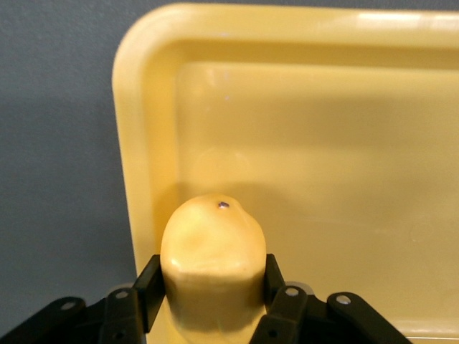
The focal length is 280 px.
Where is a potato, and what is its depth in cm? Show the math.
Pixel: (211, 264)
Edge pixels: (161, 268), (265, 268)
Size in the image = 265 − 161 = 104 px
Real size ≈ 5.0 cm
Distance = focal length × real size / size in the image = 280 × 5.0 / 104 = 13.5 cm
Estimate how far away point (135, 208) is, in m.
0.160
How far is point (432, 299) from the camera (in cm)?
22.2
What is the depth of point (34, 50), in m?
0.157
